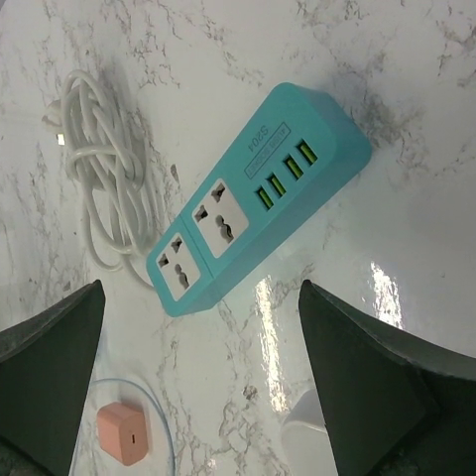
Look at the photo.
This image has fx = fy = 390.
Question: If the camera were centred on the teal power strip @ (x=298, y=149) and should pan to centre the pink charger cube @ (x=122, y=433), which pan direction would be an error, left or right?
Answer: Right

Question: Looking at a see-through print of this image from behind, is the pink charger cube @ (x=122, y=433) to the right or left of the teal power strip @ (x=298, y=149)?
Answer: Right

